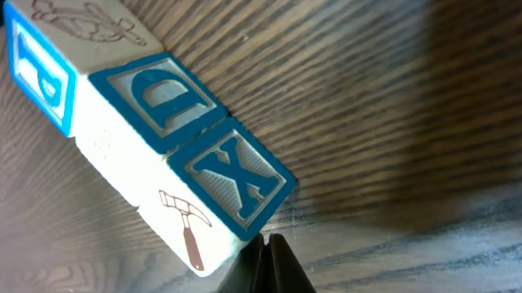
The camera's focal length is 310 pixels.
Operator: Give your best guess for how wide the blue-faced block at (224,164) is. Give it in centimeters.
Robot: Roughly 2.9 centimeters
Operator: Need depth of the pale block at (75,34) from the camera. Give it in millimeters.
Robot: Roughly 84 millimeters
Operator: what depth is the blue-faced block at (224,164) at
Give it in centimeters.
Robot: Roughly 8.6 centimeters
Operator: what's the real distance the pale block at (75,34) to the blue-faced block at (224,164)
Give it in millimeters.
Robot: Roughly 54 millimeters
